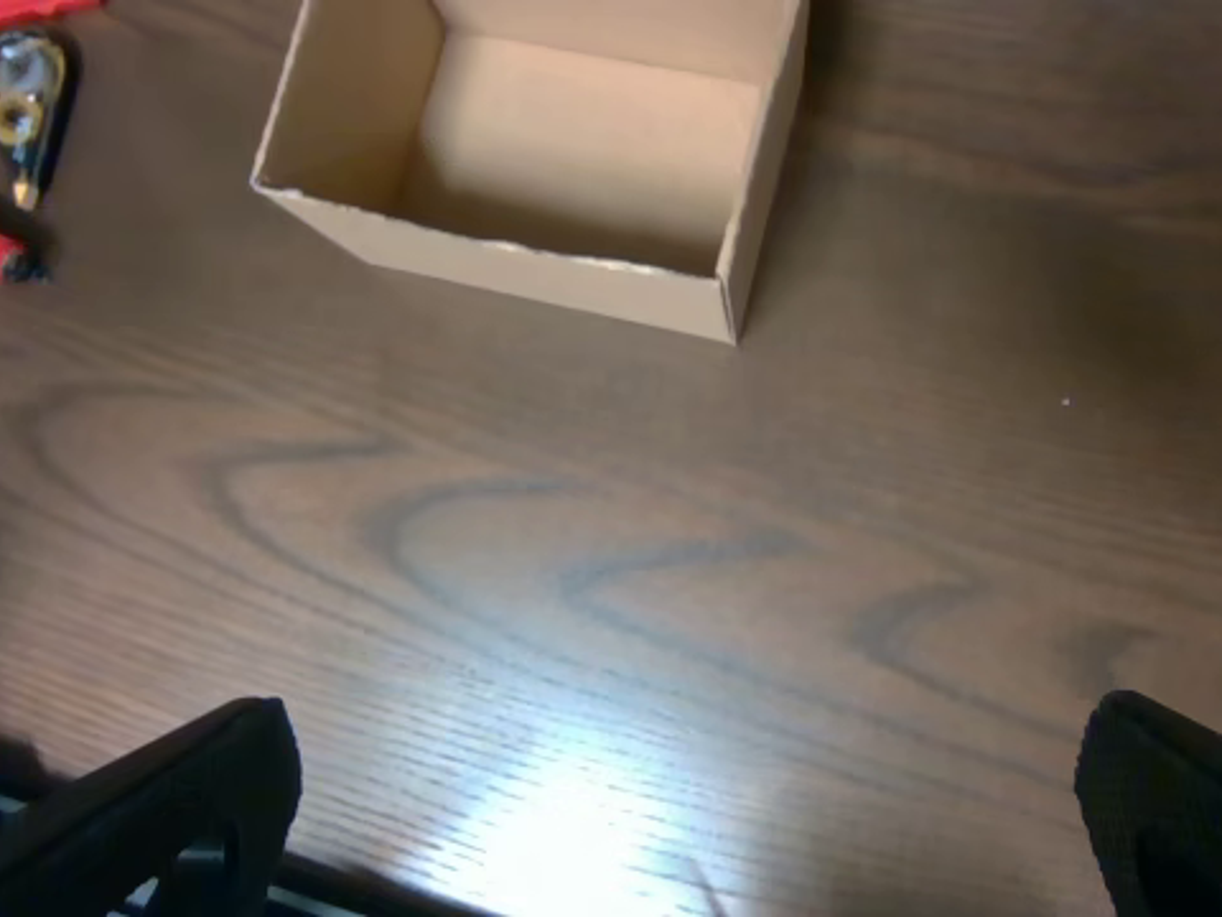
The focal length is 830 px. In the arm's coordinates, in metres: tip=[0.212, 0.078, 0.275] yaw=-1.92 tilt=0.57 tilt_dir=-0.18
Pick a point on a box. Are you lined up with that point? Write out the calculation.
Box: at (528, 143)
Where the gripper would land: (750, 613)
Gap right in the image ≈ -0.111 m
Gap up in the image ≈ 0.232 m
Image right, in the arm's axes = (cos(yaw), sin(yaw)) = (cos(-1.92), sin(-1.92)) = (-0.342, -0.940)
Image up, in the arm's axes = (-sin(yaw), cos(yaw)) = (0.940, -0.342)
Move = gap right × image right + gap up × image up = -0.111 × (-0.342, -0.940) + 0.232 × (0.940, -0.342) = (0.256, 0.025) m
Goal = tip + move = (0.212, 0.078) + (0.256, 0.025) = (0.468, 0.103) m
Length of the move = √(0.256² + 0.025²) = 0.257 m
Lined up (within 0.02 m)? 0.257 ≥ 0.02, so no
